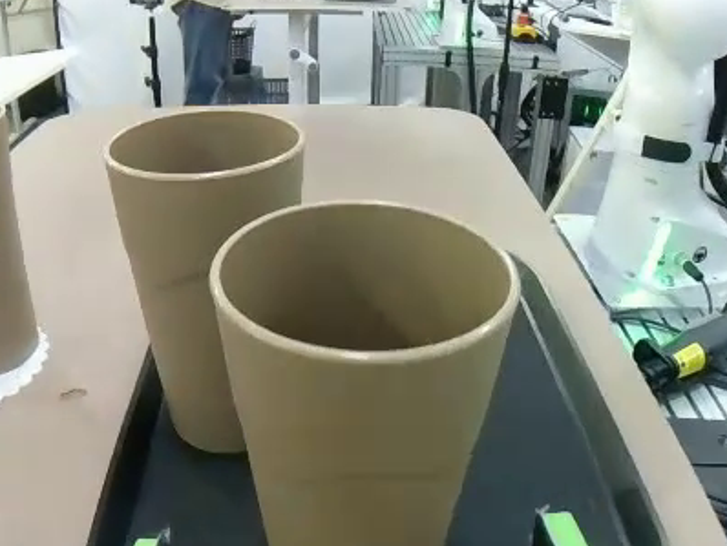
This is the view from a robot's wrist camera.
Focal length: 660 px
Point (68, 0) and point (73, 179): which of them is farther from the lens?
a. point (68, 0)
b. point (73, 179)
Answer: a. point (68, 0)
how much further is point (417, 48) than point (240, 304) from the cam
a. 1816 mm
b. 3657 mm
c. 448 mm
d. 902 mm
Answer: a. 1816 mm
Point (174, 451) is how far from the camera?
a. 156 mm
b. 326 mm
Answer: b. 326 mm
depth check: point (139, 77) vs point (514, 413), which is farther
a. point (514, 413)
b. point (139, 77)
Answer: b. point (139, 77)
Kindly provide the distance between point (68, 0) and point (73, 179).
a. 2755 mm
b. 5538 mm
c. 11131 mm
d. 1371 mm
Answer: a. 2755 mm
